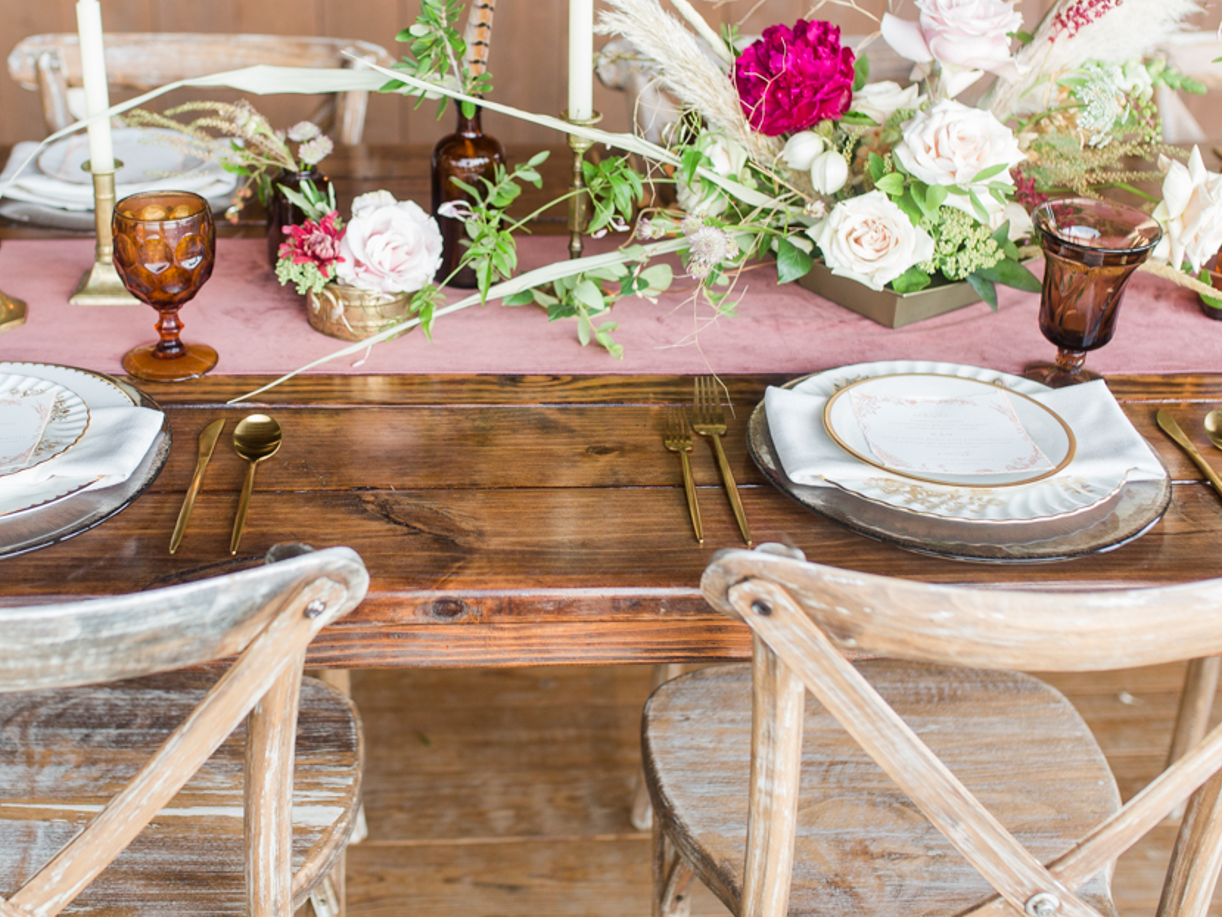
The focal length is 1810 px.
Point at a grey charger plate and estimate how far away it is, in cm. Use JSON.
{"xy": [972, 534], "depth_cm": 127.4}
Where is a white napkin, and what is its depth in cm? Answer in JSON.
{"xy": [74, 463], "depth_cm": 133.8}
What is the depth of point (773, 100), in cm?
154.0
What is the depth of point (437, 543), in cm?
129.6
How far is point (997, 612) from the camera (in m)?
1.037
